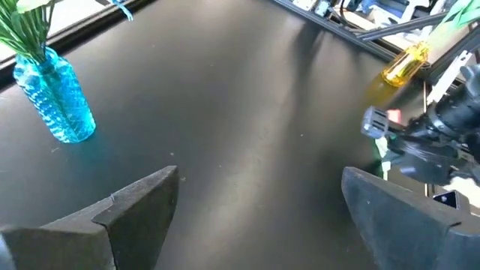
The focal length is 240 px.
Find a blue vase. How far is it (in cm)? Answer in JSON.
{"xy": [47, 81], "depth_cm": 26.1}
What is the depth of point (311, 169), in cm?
42.5
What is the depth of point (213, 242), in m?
0.322
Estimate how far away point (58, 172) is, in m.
0.318
